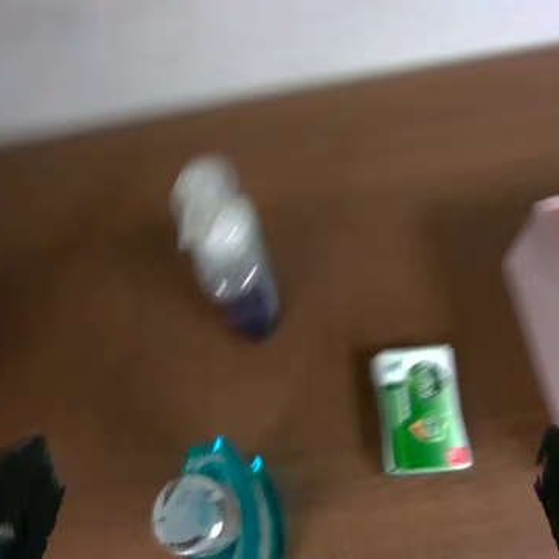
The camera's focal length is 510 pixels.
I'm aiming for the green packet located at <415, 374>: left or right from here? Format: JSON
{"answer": "right"}
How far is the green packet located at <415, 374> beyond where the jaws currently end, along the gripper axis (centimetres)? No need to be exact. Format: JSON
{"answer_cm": 23}
